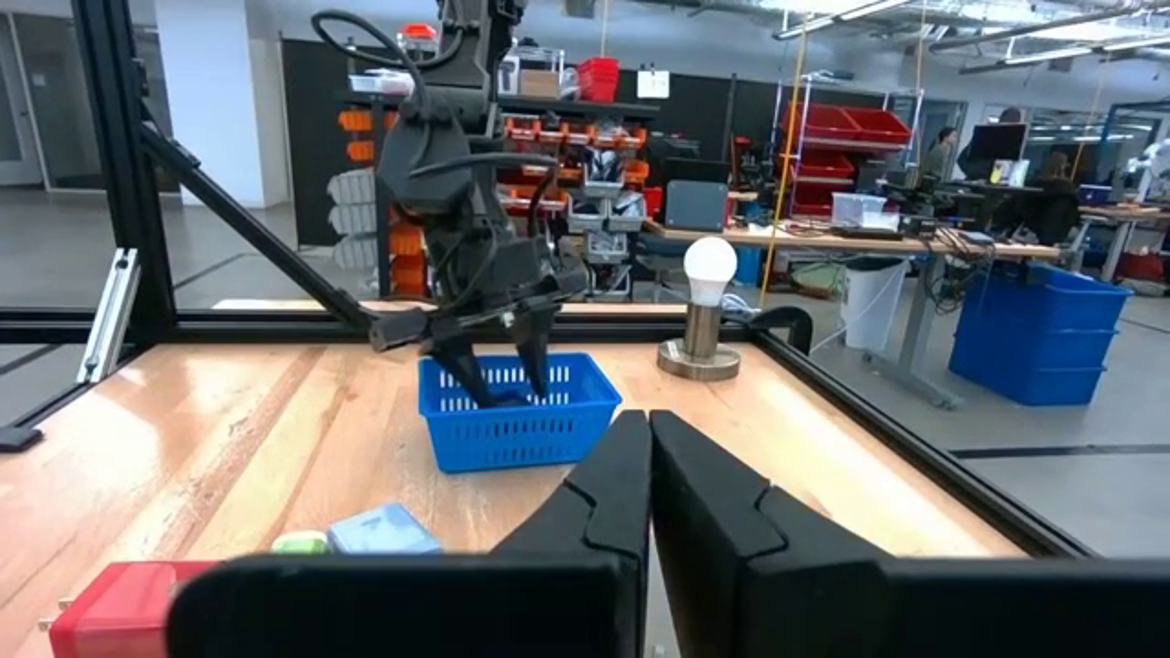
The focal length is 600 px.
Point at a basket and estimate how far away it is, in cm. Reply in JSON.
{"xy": [545, 432], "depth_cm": 45.5}
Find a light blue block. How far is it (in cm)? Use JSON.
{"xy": [384, 530], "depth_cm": 34.0}
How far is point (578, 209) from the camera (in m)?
2.283
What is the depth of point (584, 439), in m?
0.466
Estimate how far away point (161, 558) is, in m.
0.345
